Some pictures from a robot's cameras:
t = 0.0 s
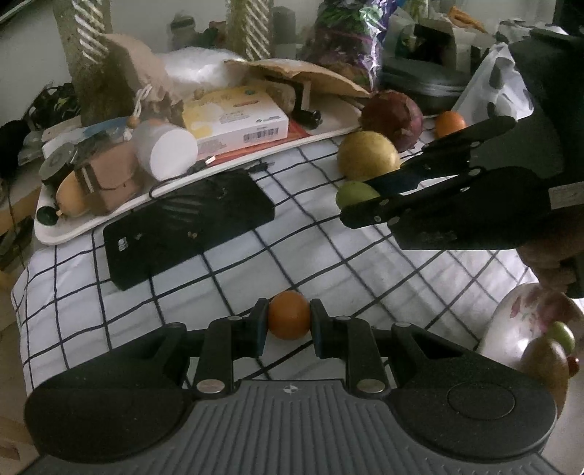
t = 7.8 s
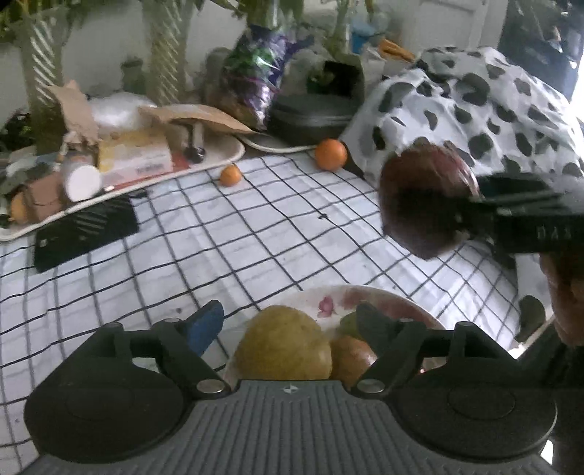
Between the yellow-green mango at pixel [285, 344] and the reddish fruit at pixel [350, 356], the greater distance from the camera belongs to the reddish fruit.
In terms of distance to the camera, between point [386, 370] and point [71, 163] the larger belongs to point [71, 163].
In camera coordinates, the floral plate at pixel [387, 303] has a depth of 22.8 cm.
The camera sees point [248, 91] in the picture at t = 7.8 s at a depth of 41.3 cm.
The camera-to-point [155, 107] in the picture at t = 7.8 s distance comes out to 36.1 cm.
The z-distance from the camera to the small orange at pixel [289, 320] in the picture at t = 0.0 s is 13.4 cm.
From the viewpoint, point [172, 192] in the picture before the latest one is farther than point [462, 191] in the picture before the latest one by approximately 10.9 cm.
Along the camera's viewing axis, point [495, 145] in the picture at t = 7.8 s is 42.6 cm out.
